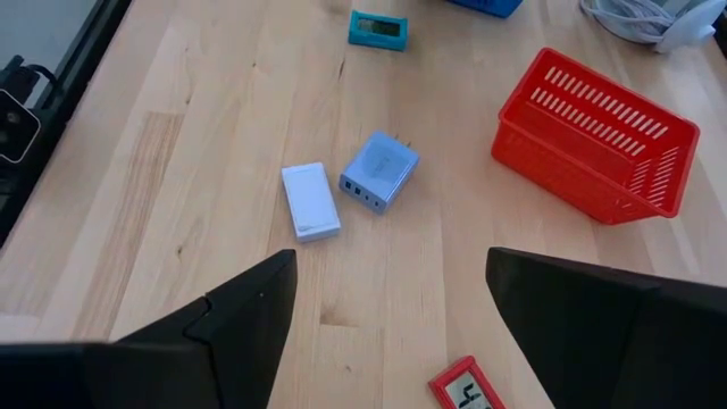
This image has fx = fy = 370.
To list the white rectangle after the small red block at 468,387 when naming things across the image from one edge to the other, which edge, right or left, do you begin at?
[a] right
[b] left

a

After turning this image a quarter turn clockwise, is the small red block at 468,387 above or below the white rectangle?
[a] below
[b] above

a

